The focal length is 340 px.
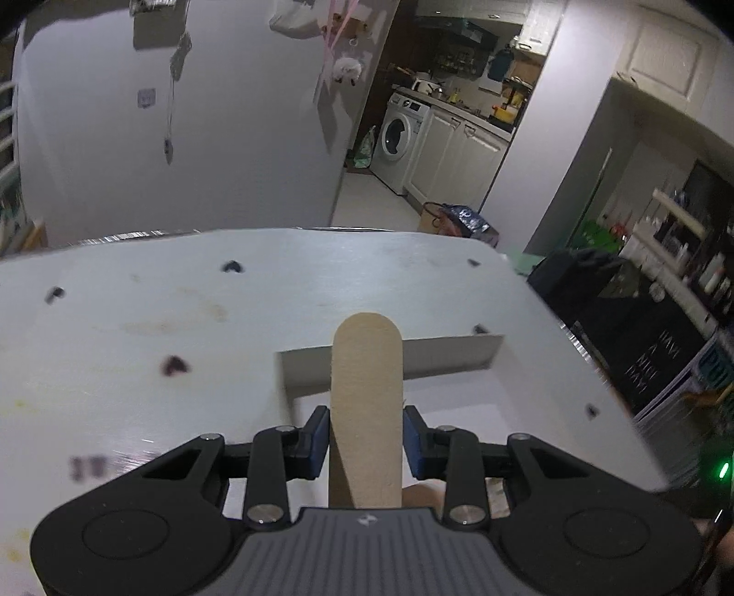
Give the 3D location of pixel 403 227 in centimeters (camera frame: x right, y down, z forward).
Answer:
(26.3, -75.2, 232.3)

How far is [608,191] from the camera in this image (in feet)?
4.882

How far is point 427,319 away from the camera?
0.453 meters

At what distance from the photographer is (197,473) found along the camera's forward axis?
7.2 centimetres

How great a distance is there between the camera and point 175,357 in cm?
30.7

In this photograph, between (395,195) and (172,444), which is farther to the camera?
(395,195)

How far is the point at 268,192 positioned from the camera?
1034 millimetres

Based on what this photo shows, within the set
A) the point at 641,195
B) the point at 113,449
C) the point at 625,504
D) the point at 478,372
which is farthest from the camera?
the point at 641,195

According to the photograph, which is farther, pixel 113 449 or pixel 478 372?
pixel 478 372

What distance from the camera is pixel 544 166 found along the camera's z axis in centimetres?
141.8

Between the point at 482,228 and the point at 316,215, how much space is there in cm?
101.0

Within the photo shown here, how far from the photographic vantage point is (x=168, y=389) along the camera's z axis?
0.922 feet

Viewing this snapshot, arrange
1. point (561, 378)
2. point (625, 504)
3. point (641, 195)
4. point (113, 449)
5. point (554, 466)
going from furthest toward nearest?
point (641, 195) > point (561, 378) > point (113, 449) > point (554, 466) > point (625, 504)

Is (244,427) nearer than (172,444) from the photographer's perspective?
No

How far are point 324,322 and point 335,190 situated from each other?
883 mm

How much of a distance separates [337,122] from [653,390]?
162.5cm

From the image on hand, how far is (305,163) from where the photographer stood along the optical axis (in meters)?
1.009

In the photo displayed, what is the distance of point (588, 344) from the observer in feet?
4.707

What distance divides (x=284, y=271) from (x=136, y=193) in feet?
2.652

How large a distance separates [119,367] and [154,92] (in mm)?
868

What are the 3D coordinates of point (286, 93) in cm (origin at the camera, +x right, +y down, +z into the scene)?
(-23.3, -70.5, 80.2)

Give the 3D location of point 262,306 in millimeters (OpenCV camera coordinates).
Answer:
(-122, -32, 389)

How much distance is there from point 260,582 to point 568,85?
196.7 cm
